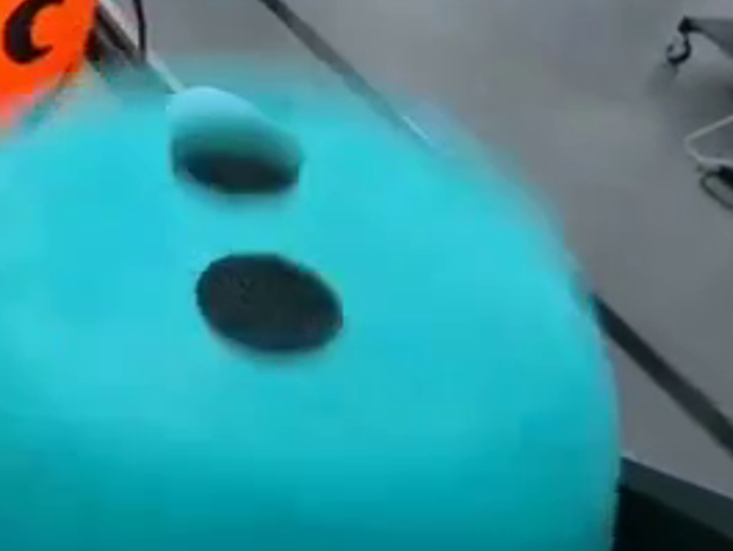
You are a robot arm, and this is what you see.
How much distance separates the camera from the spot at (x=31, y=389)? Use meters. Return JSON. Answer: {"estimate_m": 0.072}
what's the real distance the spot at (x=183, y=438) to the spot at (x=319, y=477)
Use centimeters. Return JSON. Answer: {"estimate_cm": 1.2}
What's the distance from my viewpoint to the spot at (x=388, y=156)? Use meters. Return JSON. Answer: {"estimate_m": 0.095}
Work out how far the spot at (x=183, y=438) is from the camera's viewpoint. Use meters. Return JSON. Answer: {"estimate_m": 0.074}
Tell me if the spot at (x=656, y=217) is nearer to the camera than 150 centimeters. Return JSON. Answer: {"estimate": false}
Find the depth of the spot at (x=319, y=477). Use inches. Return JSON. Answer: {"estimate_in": 3.0}
